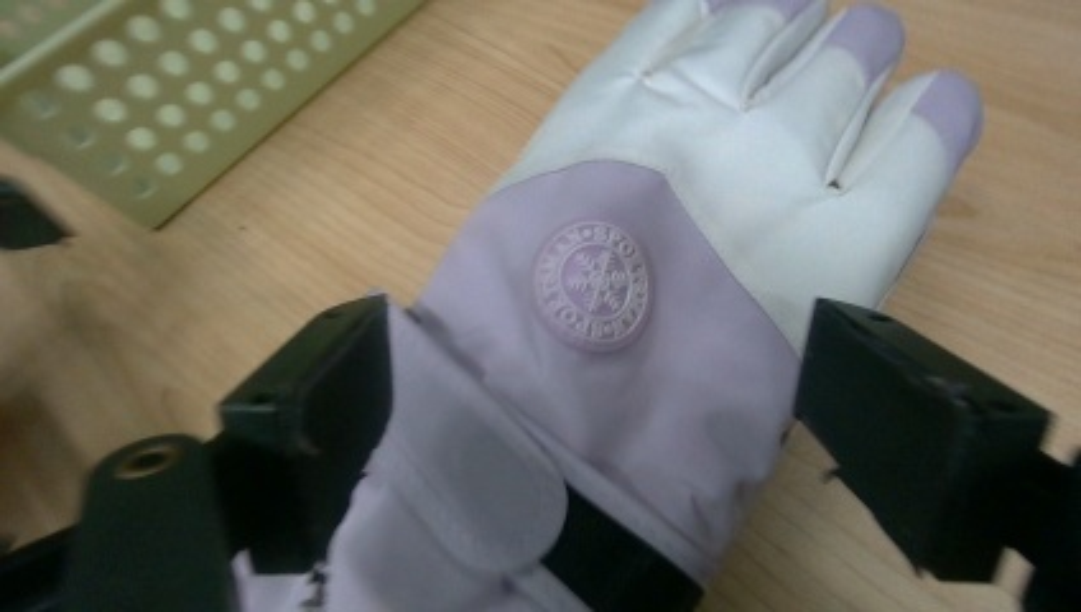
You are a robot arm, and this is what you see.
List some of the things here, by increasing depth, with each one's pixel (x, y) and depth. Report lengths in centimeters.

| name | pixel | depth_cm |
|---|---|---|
| white and lavender glove | [620, 327] | 11.9 |
| green plastic basket | [141, 103] | 22.0 |

